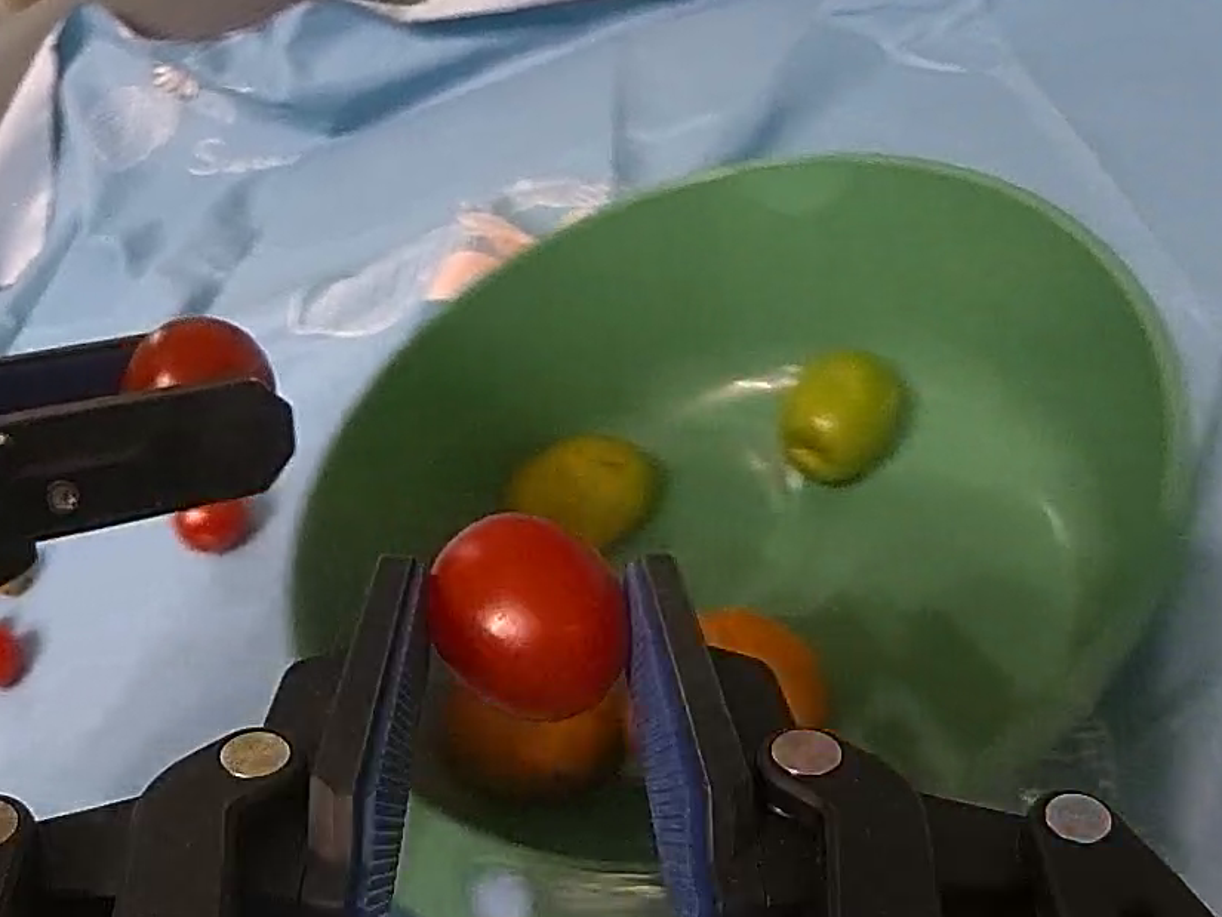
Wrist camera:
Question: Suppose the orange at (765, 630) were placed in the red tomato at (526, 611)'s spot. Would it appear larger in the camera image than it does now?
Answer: yes

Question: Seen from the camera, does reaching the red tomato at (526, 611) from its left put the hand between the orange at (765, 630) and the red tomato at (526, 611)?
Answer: no

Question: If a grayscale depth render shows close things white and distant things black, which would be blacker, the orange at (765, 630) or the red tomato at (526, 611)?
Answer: the orange

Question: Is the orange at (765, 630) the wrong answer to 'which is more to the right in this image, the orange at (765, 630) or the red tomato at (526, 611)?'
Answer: no

